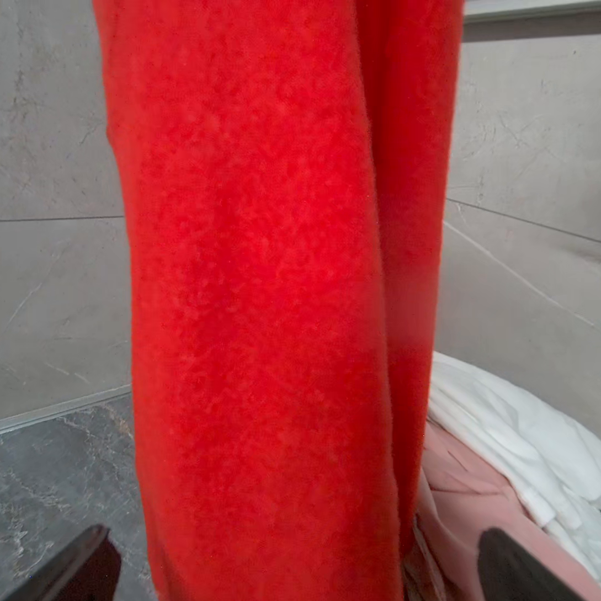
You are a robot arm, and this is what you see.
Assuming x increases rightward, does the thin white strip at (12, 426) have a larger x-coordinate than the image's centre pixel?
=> no
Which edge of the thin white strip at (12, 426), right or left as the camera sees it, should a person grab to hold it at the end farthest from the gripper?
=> left
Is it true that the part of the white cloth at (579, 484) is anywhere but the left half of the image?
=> yes
